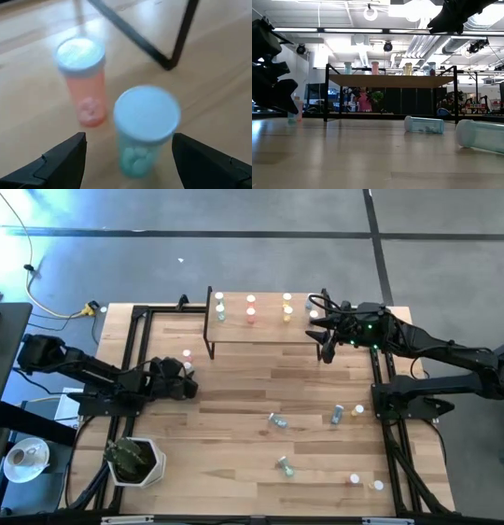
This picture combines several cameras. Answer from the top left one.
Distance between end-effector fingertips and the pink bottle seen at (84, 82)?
4.3 cm
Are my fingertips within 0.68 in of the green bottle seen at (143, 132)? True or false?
false
